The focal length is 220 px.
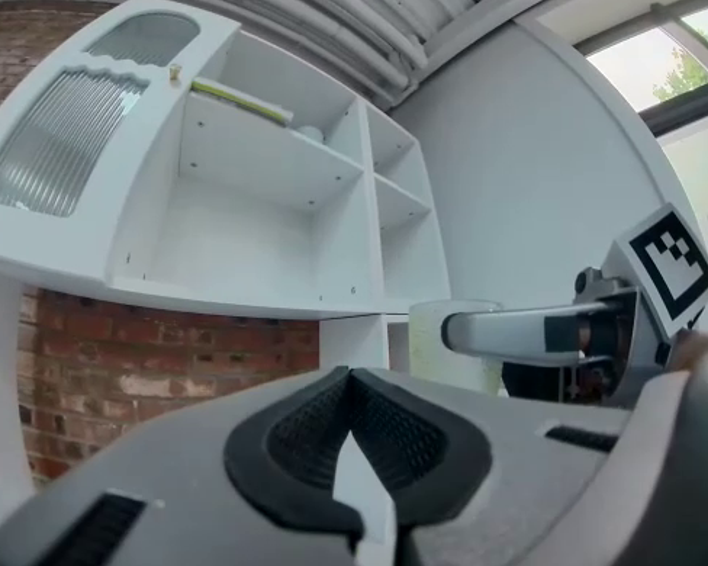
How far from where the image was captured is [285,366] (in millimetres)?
567

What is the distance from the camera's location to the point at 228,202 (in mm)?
479

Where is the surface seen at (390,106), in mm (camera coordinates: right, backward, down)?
(241, -1136, -1119)

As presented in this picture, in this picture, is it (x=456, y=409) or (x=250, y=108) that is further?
(x=250, y=108)

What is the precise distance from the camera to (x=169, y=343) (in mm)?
398

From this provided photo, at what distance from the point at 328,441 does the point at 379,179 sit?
20.70 inches

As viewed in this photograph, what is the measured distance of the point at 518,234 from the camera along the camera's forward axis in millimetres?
706

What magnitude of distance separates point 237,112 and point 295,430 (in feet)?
1.460

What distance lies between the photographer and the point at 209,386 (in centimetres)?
43.5

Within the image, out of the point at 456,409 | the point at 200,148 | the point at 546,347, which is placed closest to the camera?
the point at 456,409

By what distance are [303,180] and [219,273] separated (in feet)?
0.966

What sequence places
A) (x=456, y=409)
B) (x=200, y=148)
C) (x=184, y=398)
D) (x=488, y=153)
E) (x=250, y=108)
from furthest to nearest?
(x=488, y=153) → (x=184, y=398) → (x=200, y=148) → (x=250, y=108) → (x=456, y=409)

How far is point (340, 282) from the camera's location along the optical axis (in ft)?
1.600

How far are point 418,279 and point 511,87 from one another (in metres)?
1.073

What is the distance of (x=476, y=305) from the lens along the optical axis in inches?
5.34

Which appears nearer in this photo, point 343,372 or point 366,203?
point 343,372

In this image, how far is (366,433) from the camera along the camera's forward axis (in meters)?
0.097

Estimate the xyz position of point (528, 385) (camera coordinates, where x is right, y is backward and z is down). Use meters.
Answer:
(0.147, -0.150, 0.089)

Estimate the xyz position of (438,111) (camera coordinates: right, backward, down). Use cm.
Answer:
(49.8, -100.5, -98.8)

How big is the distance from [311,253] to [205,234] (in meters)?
0.281

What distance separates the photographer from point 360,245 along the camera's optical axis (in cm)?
44.7

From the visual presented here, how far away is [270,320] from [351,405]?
51.3 cm

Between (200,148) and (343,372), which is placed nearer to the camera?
(343,372)
